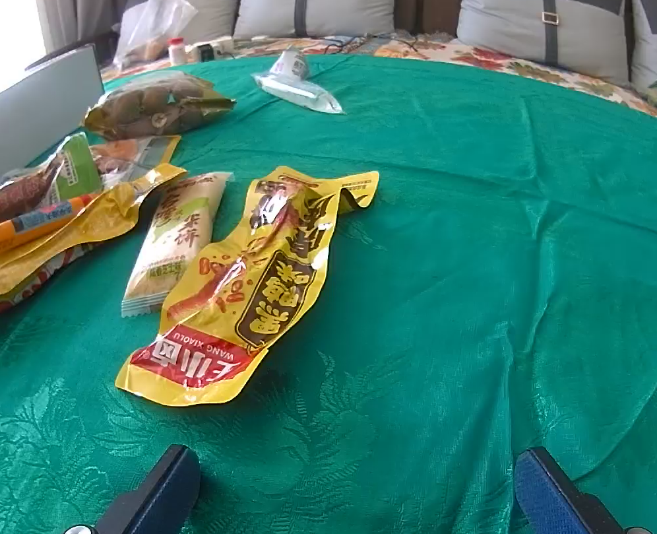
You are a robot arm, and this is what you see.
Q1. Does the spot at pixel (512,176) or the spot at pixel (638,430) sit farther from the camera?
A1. the spot at pixel (512,176)

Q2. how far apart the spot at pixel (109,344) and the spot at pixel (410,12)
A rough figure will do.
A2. 141 centimetres

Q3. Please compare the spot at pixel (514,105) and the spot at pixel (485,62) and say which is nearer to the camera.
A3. the spot at pixel (514,105)

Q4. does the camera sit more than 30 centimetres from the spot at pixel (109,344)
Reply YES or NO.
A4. NO

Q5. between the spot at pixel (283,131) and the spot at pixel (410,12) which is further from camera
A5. the spot at pixel (410,12)

